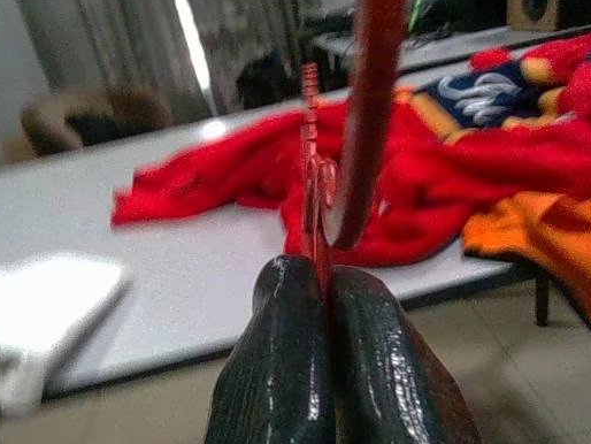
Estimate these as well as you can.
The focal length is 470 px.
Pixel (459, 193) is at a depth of 35.1 cm.
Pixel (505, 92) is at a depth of 48.7 cm.
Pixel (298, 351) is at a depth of 6.4 cm.
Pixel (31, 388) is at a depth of 26.5 cm.
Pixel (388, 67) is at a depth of 5.6 cm.
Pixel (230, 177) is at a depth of 48.5 cm.
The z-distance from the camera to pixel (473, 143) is 38.6 cm.
